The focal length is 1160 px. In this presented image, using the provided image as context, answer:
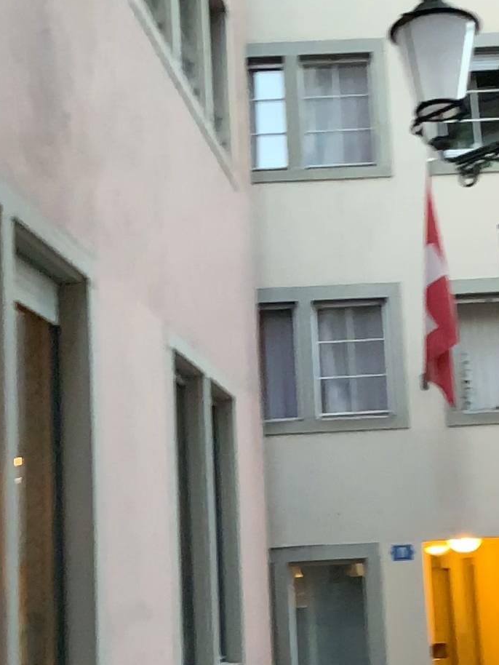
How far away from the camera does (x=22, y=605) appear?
4.54 m

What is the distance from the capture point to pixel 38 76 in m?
5.06

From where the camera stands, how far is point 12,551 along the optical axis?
433 cm

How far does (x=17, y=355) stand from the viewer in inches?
185

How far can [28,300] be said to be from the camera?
4.83 meters
